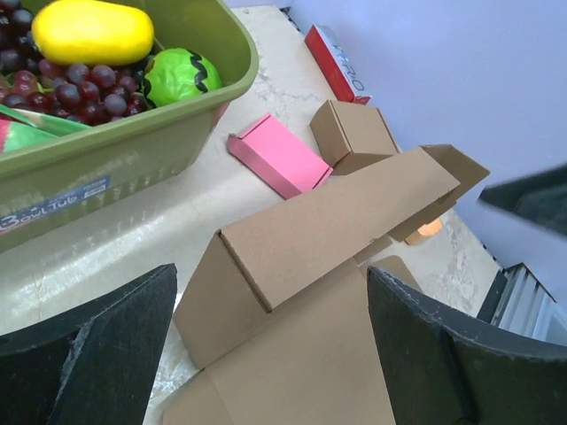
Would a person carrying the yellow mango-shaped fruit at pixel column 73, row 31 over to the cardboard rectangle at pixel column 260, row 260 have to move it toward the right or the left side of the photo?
Right.
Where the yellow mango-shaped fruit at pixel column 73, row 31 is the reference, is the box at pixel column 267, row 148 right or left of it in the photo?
Right.
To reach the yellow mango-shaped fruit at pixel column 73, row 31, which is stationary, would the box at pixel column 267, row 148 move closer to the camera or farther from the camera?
Closer.
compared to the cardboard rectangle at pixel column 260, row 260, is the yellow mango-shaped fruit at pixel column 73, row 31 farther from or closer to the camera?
Farther.
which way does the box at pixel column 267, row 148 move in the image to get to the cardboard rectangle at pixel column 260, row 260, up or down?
Down.
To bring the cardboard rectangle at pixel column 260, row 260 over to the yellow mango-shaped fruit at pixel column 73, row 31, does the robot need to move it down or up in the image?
Up.
